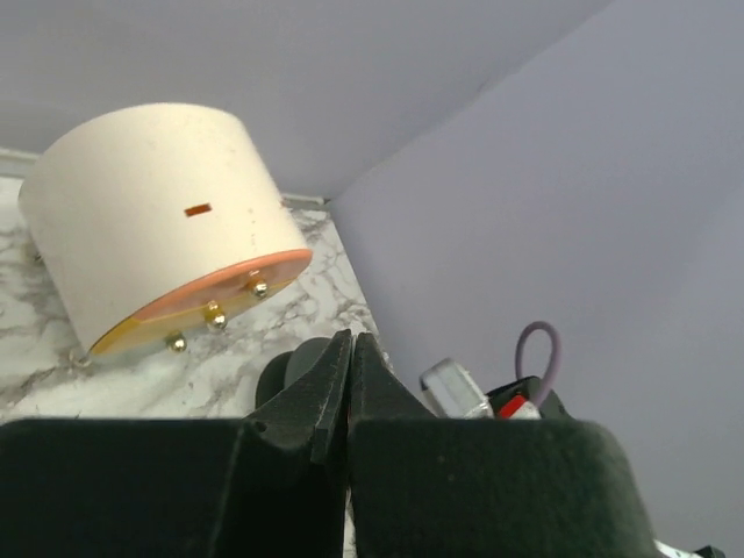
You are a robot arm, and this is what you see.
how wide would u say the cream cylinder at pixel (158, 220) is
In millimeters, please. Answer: 226 mm
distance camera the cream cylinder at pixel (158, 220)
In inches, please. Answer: 14.8 in
